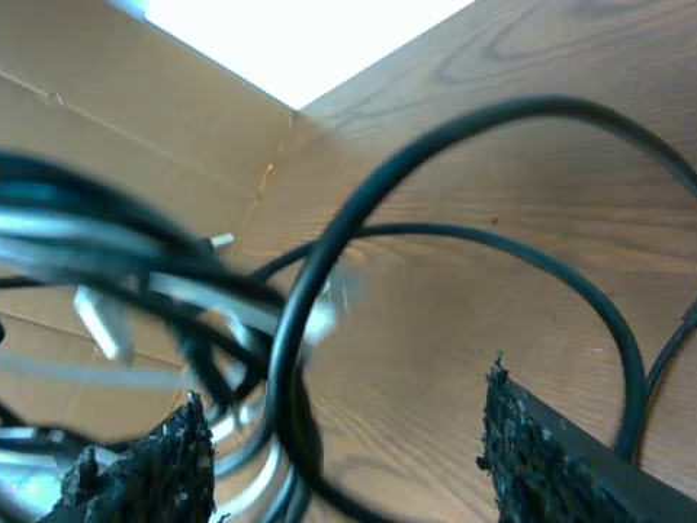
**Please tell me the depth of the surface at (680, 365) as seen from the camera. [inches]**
I'd estimate 9.9 inches.

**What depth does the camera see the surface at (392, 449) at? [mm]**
397 millimeters.

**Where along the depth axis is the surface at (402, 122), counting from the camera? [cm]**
Approximately 60.5 centimeters.

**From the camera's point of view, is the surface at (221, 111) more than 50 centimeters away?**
Yes.

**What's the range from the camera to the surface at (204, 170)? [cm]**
93.6 centimeters.

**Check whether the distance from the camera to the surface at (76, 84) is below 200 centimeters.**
Yes.

